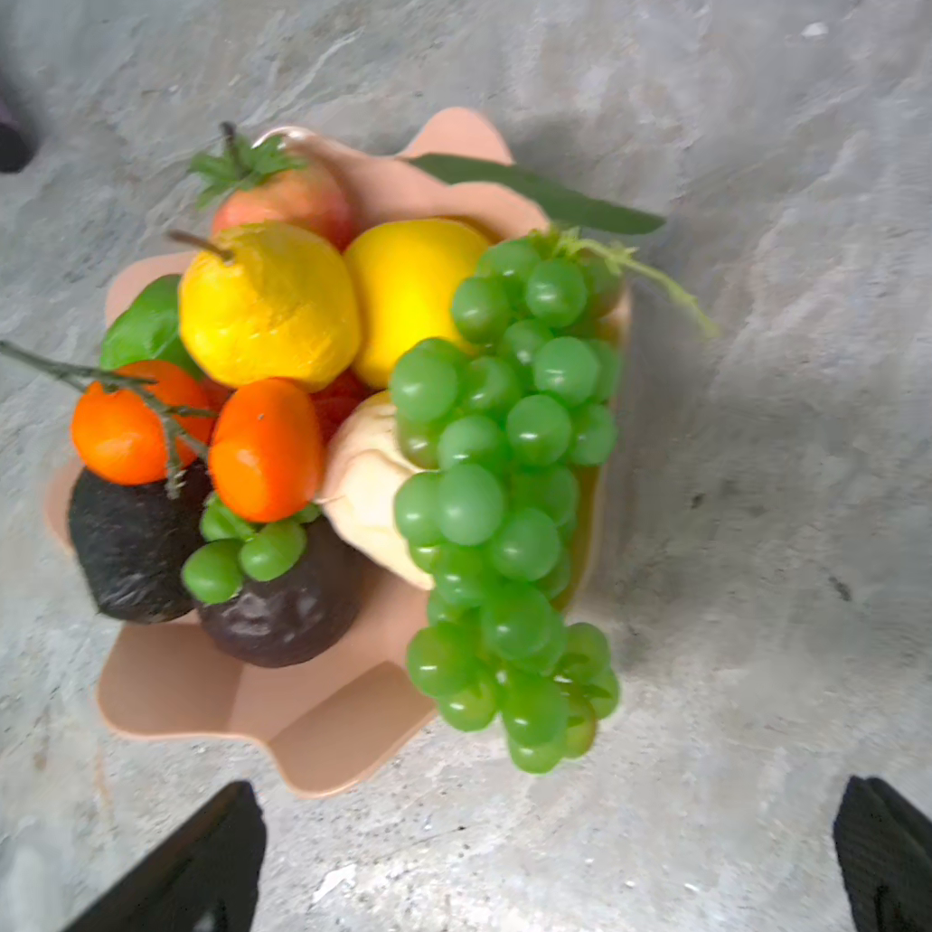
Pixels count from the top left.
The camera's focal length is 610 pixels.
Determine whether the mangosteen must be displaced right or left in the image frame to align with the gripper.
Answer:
right
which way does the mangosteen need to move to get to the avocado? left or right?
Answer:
left
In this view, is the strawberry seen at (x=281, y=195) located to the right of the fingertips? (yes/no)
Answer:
No.
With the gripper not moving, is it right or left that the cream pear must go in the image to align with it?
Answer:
right
